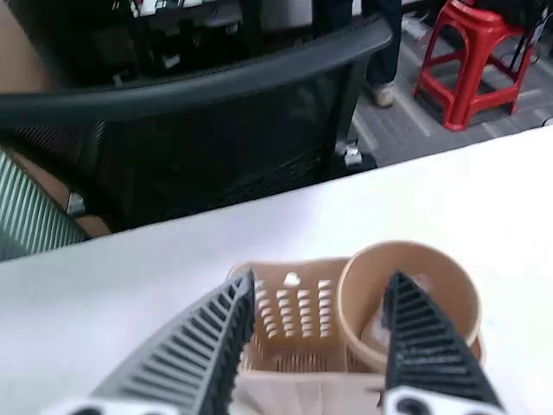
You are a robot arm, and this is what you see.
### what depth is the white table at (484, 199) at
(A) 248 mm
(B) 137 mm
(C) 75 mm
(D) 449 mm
D

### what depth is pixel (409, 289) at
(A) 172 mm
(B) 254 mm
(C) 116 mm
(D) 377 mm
C

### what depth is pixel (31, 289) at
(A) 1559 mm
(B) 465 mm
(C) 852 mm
B

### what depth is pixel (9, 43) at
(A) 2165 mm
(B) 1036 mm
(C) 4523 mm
B

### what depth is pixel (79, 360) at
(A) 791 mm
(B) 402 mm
B

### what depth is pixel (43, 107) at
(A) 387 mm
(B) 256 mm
A

